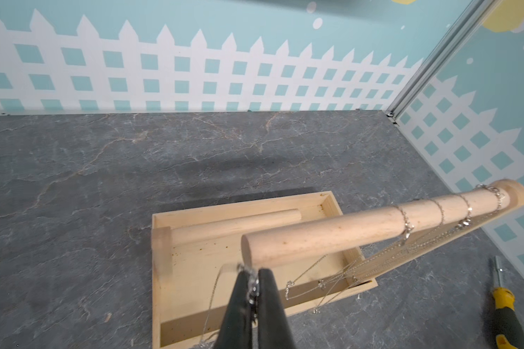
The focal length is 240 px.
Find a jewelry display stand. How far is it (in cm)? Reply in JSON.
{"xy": [294, 235], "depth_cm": 12.3}
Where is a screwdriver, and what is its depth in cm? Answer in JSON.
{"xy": [506, 328], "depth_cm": 36.2}
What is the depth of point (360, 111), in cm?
70.0
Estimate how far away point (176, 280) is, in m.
0.314
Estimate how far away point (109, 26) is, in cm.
38.9
